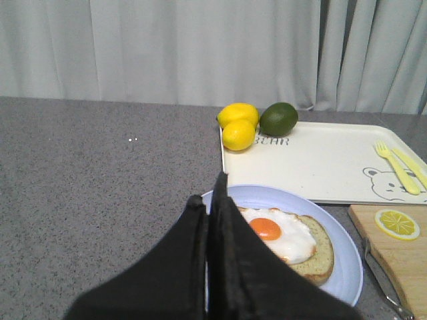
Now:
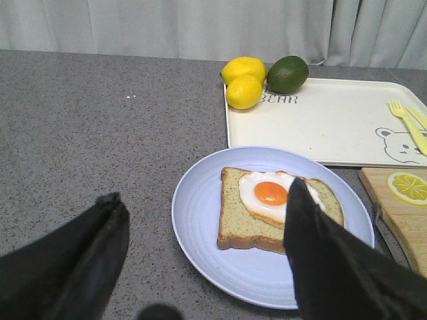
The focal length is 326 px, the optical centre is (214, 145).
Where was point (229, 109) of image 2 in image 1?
[225, 150]
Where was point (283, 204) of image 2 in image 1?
[276, 239]
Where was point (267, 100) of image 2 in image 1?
[260, 142]
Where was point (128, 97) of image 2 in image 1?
[130, 140]
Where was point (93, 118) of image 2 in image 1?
[96, 159]
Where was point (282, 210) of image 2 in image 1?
[276, 245]
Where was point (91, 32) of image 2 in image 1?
[97, 81]
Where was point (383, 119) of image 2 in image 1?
[370, 160]
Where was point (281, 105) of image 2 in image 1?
[273, 147]
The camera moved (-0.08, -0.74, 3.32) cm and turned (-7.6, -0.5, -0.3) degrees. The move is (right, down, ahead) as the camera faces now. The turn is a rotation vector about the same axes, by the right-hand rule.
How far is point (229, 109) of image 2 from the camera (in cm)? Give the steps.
Same point in image 1: (225, 150)
Lens distortion: small
Corrected for the turn = (225, 150) rotated by (7.6, 0.5, 0.3) degrees = (228, 107)
Parallax in y = 107 - 109 = -2 px, too small to triangulate
Estimated depth ≈ 59.2 cm
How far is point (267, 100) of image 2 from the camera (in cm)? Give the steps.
Same point in image 1: (260, 142)
Lens distortion: small
Corrected for the turn = (260, 142) rotated by (7.6, 0.5, 0.3) degrees = (264, 99)
Parallax in x = 264 - 267 = -3 px, too small to triangulate
Estimated depth ≈ 62.5 cm
